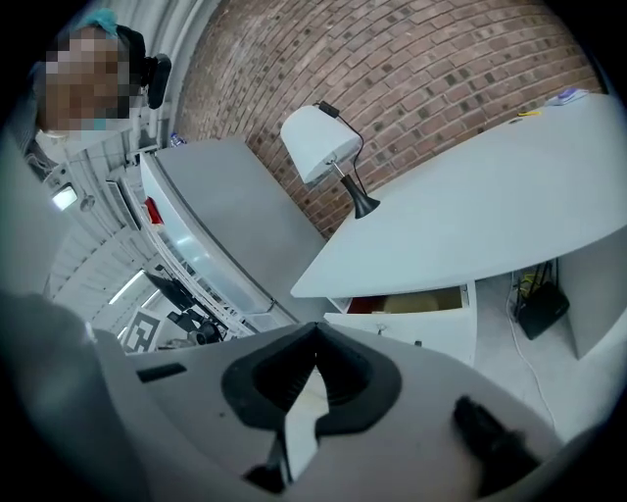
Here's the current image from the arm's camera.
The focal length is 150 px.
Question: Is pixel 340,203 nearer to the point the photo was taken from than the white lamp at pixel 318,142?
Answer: No.

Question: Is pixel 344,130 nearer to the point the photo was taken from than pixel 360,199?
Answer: Yes.

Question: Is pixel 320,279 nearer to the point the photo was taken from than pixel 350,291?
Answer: No.

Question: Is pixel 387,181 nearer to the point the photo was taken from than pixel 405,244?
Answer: No.

